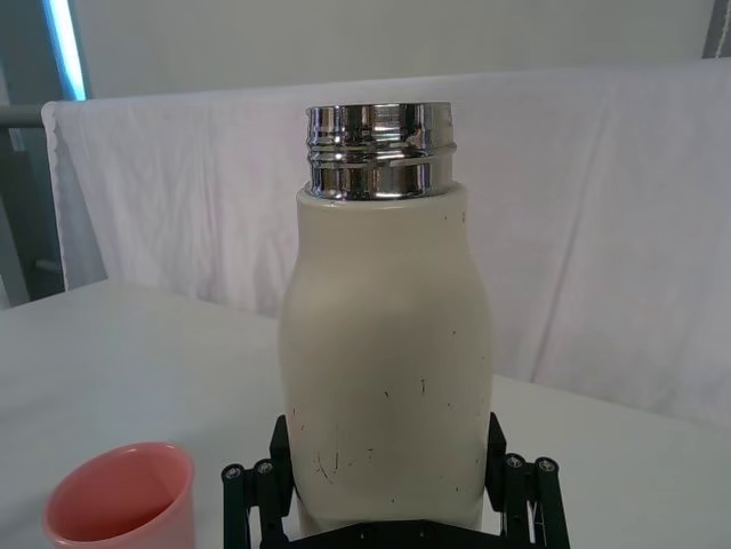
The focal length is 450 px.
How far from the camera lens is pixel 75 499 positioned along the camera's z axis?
0.754 feet

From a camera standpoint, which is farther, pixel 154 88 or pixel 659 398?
pixel 154 88

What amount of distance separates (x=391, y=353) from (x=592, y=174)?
399mm

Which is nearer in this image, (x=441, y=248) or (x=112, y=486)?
(x=441, y=248)

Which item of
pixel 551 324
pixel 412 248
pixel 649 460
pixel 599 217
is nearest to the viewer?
pixel 412 248

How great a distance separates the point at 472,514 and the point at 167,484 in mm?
190

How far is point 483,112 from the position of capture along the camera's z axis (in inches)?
18.38

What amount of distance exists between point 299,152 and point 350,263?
0.519m

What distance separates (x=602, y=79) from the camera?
410mm

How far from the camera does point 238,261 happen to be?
2.327 ft

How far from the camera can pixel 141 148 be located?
2.445 ft

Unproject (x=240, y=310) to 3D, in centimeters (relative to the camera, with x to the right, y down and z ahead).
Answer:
(-21.2, 4.7, 73.7)

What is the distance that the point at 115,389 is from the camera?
0.468 meters

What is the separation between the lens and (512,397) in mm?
444

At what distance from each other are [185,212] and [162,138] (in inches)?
4.73

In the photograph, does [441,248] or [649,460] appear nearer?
[441,248]

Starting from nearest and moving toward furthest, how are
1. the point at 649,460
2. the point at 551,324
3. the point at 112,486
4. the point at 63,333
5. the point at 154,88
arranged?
the point at 112,486, the point at 649,460, the point at 551,324, the point at 63,333, the point at 154,88

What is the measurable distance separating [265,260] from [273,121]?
200 mm

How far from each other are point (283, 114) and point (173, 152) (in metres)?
0.233

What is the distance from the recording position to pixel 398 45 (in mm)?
717

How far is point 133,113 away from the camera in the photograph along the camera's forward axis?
0.734 metres

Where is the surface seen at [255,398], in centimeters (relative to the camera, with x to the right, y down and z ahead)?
(-11.5, 11.7, 45.1)

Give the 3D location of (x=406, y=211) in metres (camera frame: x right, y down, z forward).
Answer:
(0.009, -0.017, 0.110)
